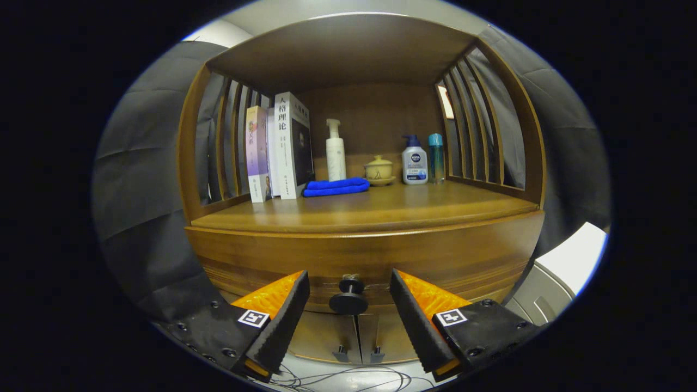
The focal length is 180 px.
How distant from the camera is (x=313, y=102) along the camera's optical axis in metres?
0.456

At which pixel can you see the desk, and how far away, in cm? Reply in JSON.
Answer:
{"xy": [381, 209], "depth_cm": 21.5}

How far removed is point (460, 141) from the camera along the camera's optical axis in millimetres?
355

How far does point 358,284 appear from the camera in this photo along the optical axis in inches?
5.85

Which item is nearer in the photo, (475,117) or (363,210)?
(363,210)

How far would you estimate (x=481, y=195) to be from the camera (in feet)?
0.803

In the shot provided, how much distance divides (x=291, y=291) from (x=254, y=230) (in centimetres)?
10.4

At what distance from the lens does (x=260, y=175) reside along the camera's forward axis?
31.9cm

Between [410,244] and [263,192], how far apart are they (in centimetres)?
30.0

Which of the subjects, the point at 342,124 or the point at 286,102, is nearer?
the point at 286,102

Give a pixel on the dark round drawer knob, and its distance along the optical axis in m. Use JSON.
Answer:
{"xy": [349, 298], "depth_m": 0.124}

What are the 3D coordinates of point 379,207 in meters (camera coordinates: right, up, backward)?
(0.034, -0.006, -0.225)

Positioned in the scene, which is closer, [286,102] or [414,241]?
[414,241]

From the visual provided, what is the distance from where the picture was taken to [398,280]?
12.3 cm

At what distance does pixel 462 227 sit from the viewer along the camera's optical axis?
145 millimetres

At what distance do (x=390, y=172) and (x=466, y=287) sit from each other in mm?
326

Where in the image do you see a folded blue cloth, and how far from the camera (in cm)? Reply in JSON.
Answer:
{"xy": [336, 186], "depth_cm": 34.5}

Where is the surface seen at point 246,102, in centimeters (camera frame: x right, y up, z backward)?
(-26.4, 28.9, -31.5)

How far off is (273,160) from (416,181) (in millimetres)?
329

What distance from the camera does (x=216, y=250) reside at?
180 millimetres
